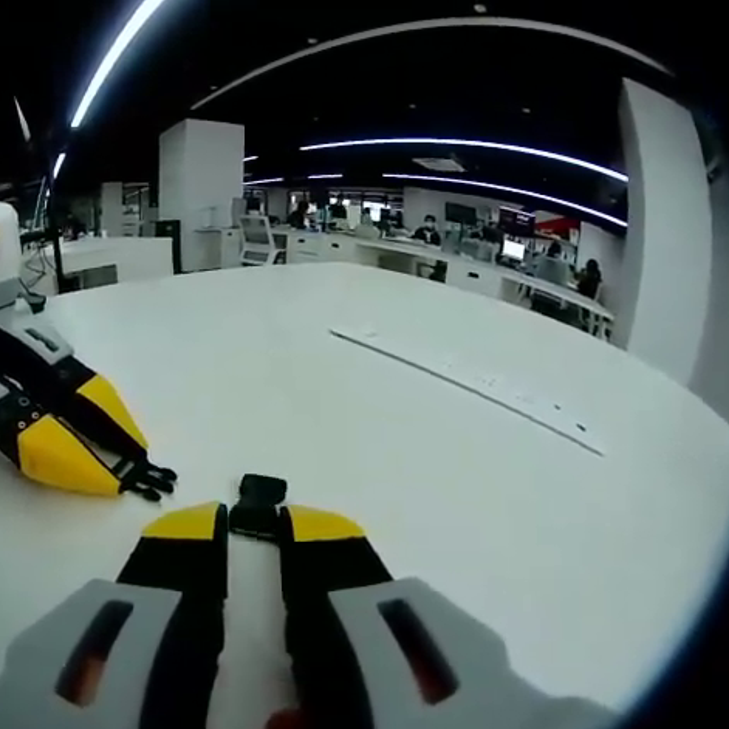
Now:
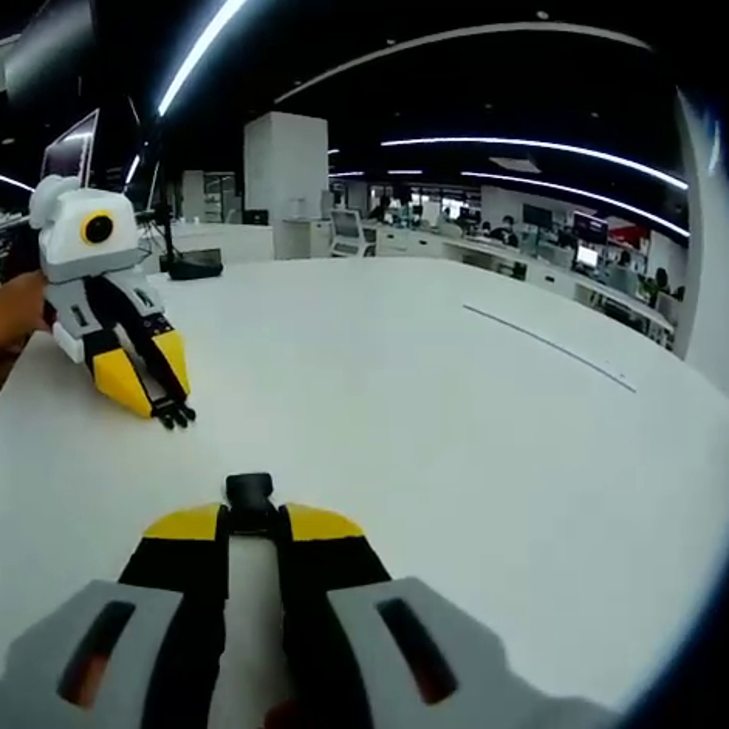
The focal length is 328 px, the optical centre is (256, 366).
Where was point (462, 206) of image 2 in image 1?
[382, 208]
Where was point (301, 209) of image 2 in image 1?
[212, 218]
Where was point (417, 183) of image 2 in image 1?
[337, 187]
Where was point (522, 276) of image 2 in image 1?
[443, 274]
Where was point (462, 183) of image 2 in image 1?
[383, 185]
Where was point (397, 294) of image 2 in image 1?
[232, 322]
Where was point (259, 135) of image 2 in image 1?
[174, 143]
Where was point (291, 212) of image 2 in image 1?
[203, 222]
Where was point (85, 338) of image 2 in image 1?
moved
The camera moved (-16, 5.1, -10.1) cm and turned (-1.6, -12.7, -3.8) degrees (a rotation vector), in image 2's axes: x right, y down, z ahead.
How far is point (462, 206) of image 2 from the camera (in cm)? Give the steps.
In image 1: (382, 208)
Lens distortion: too large to triangulate
Estimated depth ≈ 458.2 cm
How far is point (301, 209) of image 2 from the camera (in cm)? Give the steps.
In image 1: (212, 218)
Lens distortion: too large to triangulate
Estimated depth ≈ 445.1 cm
